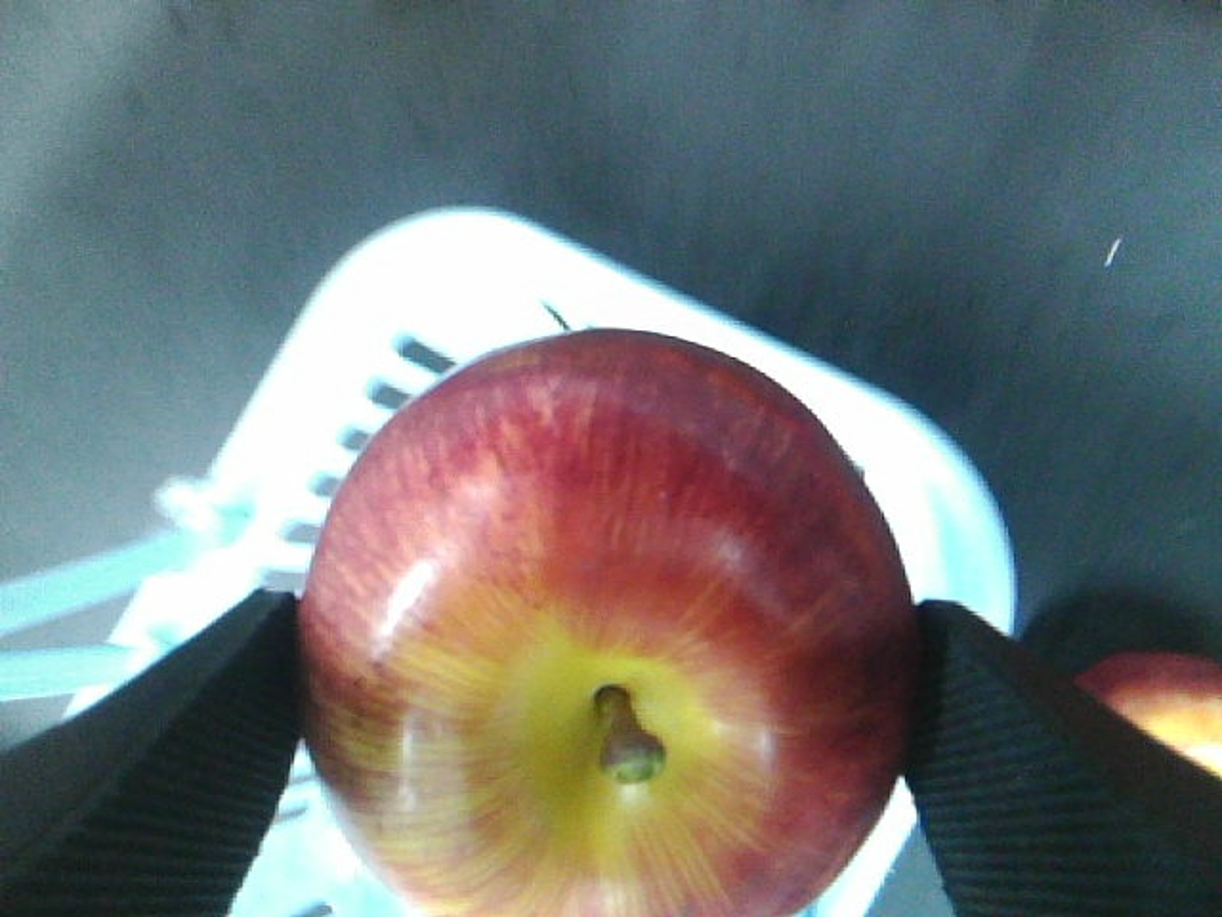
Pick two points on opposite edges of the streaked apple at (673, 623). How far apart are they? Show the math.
Physical size ≈ 6.9 cm
Endpoints: (300, 623), (915, 623)
Size in pixels = 915 - 300 = 615 px
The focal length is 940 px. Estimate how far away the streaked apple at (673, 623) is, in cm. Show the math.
Distance = focal length × physical size / size in pixels = 940 × 6.9 / 615 = 10.5 cm
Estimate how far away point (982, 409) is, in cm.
36.6
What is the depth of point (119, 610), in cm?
45.2
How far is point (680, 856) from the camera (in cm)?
10.2
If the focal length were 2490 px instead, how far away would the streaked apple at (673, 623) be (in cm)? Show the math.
Distance = focal length × physical size / size in pixels = 2490 × 6.9 / 615 = 27.9 cm
